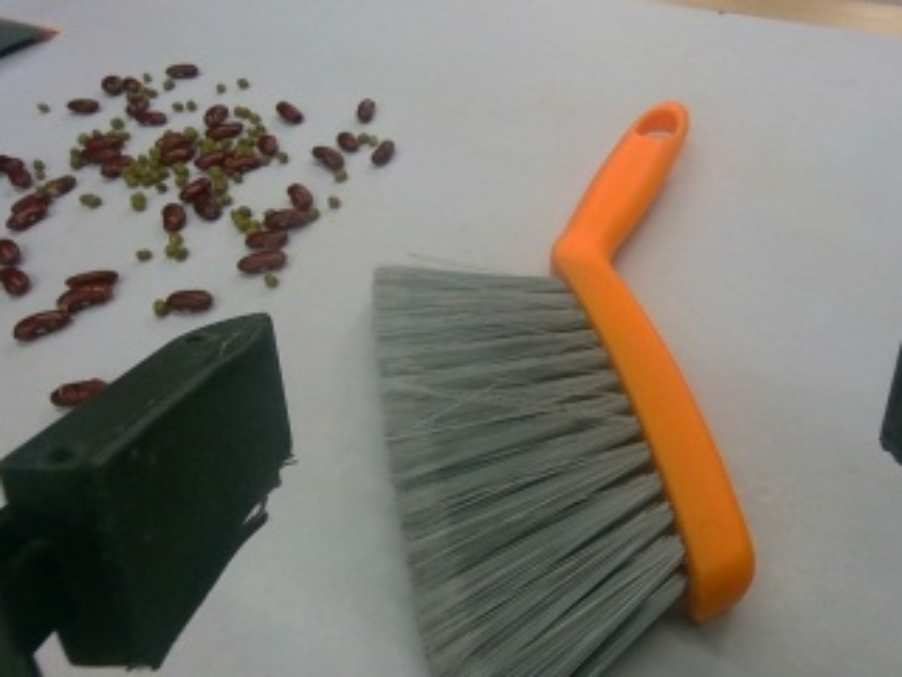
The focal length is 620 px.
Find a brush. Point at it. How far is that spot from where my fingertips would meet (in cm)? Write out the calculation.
Where the fingertips would meet: at (588, 374), depth ≈ 11.2 cm
Brush: at (565, 424), depth ≈ 16.3 cm
Forward = object depth − fingertip depth = 16.3 − 11.2 = 5.1 cm
Right of the fingertips ≈ -0.2 cm
Down from the fingertips ≈ 1.6 cm
Total distance = √(forward² + right² + down²) = √(5.1² + (-0.2)² + 1.6²) = 5.3 cm
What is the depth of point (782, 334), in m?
0.19
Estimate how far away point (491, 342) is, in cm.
17.9
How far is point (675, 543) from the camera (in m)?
0.14
